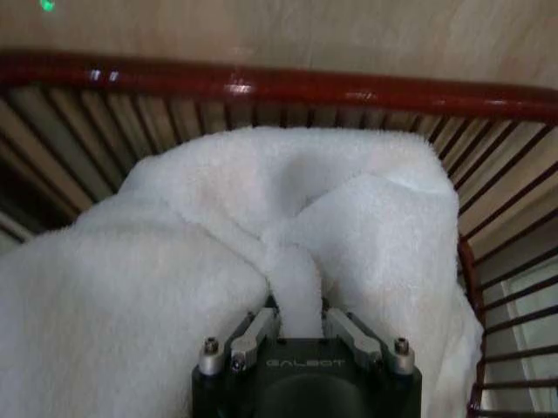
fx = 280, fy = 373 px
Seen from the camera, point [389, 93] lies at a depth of 19 centimetres.
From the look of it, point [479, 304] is 31 centimetres from the camera.
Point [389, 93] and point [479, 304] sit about 24 centimetres from each other.
